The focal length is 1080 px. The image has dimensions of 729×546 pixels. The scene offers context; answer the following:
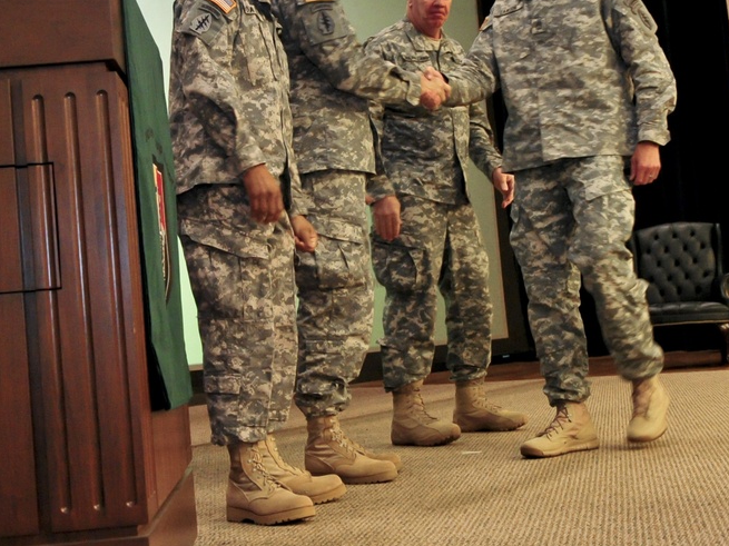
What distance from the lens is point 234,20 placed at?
2203mm

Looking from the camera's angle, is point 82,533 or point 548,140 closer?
point 82,533

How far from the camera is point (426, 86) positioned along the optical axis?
2.78m

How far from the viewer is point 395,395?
3329mm

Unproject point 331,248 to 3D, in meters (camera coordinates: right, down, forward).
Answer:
(-0.08, -0.06, 2.62)

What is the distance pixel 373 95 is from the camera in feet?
8.59

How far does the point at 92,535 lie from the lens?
131 cm

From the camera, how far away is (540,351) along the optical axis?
2.86 meters

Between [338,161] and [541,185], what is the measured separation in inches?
23.8

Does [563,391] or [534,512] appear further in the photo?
[563,391]

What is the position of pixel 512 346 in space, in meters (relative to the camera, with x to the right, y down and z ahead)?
(0.99, 0.49, 7.34)

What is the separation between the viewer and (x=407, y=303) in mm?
3267

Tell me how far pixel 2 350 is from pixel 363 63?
148cm

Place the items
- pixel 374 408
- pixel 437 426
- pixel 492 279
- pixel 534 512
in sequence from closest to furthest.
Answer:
pixel 534 512
pixel 437 426
pixel 374 408
pixel 492 279

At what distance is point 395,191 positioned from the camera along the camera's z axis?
318cm

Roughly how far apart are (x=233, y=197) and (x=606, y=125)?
45.1 inches

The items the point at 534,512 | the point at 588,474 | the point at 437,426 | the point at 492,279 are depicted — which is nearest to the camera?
the point at 534,512

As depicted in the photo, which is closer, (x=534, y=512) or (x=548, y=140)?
(x=534, y=512)

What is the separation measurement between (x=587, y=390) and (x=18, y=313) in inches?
75.2

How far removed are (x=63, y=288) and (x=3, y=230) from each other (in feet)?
0.33

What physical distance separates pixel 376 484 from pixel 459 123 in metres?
1.25

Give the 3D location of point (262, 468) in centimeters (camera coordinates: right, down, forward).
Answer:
(-20, 39, 218)

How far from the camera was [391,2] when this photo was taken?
6.17 meters
